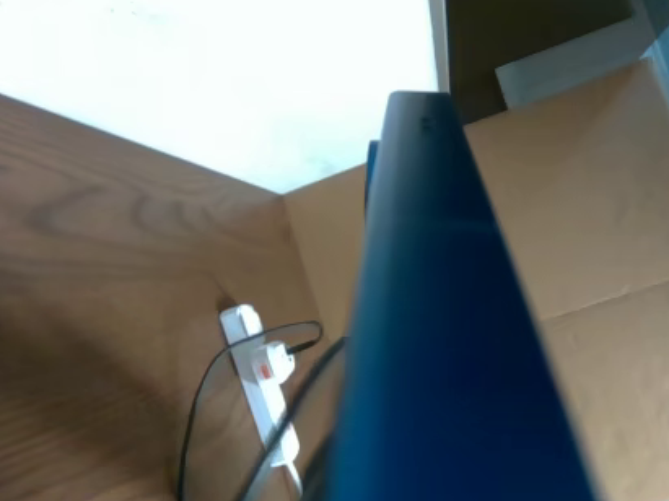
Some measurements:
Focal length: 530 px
closer one (point 161,282, point 4,127) - point 4,127
point 575,93 distance from lens - 0.96 m
foreground pick, point 629,361 vs point 196,347 - point 196,347
which farther point 238,49 or point 537,43 - point 537,43
point 196,347 distance from point 575,93 - 0.81 m
